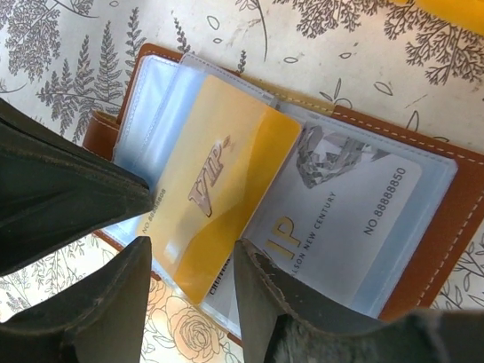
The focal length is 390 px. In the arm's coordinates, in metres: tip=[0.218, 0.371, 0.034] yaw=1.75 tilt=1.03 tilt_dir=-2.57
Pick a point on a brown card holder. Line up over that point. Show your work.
Brown card holder: pixel (481, 175)
Going straight down, the gripper lands at: (212, 244)
Offset right in the picture ≈ 0.094 m
Offset up in the picture ≈ 0.024 m
Picture right, in the arm's axes = (cos(yaw), sin(yaw)) = (cos(1.75), sin(1.75)) = (-0.178, 0.984)
Picture up, in the arm's axes = (-sin(yaw), cos(yaw)) = (-0.984, -0.178)
Move = offset right × picture right + offset up × picture up = 0.094 × (-0.178, 0.984) + 0.024 × (-0.984, -0.178) = (-0.040, 0.088) m
New position = tip + move = (0.218, 0.371) + (-0.040, 0.088) = (0.178, 0.459) m
Distance to move = √((-0.040)² + 0.088²) = 0.097 m
Lined up already (within 0.02 m)? 0.097 ≥ 0.02, so no
